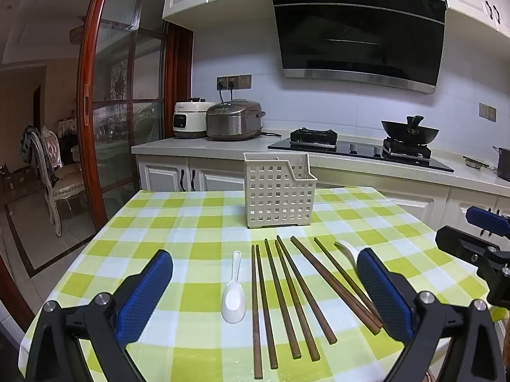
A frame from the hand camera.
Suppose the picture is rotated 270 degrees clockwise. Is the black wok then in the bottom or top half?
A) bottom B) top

B)

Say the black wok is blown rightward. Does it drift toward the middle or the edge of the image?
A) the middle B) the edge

B)

